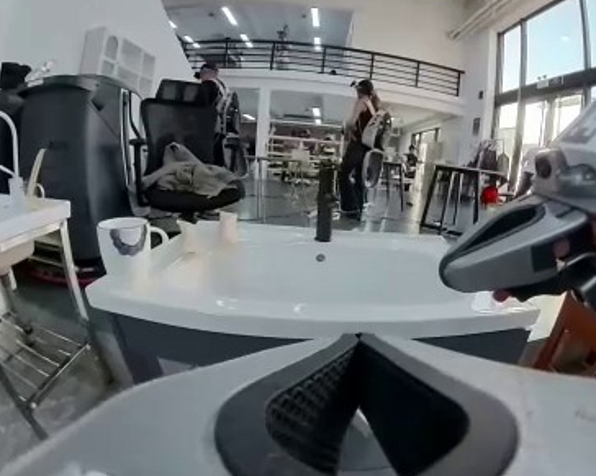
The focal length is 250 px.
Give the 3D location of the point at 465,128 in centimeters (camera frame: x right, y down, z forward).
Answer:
(418.9, -282.4, 497.1)

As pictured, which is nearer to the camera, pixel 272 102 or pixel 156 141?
pixel 156 141

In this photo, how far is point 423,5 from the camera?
13.611ft

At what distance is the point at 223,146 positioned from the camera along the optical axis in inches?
68.40

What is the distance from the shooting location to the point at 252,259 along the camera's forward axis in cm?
56.2

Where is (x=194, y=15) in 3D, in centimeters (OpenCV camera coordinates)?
(-310.4, -561.5, 507.0)

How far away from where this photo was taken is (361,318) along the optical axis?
0.31 meters

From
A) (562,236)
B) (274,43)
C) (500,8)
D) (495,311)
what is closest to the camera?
(562,236)

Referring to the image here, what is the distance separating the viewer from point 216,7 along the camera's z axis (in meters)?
4.91

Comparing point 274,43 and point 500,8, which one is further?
point 274,43

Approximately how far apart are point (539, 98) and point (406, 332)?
5717mm

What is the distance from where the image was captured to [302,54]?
540.4cm

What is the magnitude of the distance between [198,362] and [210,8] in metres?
7.85

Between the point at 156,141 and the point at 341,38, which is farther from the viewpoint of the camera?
the point at 341,38

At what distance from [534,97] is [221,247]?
585.4cm

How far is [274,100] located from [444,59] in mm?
4682

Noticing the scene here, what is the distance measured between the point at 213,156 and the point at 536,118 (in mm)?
5524

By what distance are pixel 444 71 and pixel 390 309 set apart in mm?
7326

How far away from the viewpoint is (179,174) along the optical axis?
4.766 ft

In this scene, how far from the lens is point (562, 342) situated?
27.00 inches

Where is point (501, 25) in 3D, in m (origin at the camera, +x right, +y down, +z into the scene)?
(4.450, -5.030, 3.233)

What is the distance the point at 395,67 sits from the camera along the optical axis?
506.9 cm

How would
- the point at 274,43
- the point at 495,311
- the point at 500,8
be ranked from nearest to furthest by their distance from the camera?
the point at 495,311, the point at 500,8, the point at 274,43
